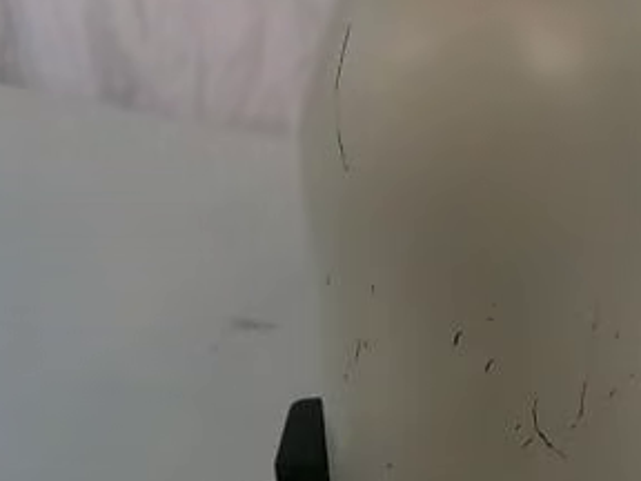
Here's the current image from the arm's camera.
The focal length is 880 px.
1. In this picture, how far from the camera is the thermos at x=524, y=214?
Estimated at 0.111 metres.
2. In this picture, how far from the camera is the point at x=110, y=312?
Estimated at 0.396 metres.
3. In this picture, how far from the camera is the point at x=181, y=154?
Estimated at 0.537 metres.
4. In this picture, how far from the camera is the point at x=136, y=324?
Estimated at 0.387 metres.
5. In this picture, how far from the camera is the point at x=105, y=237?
Estimated at 0.456 metres.
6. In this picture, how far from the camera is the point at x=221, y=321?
Estimated at 0.382 metres.
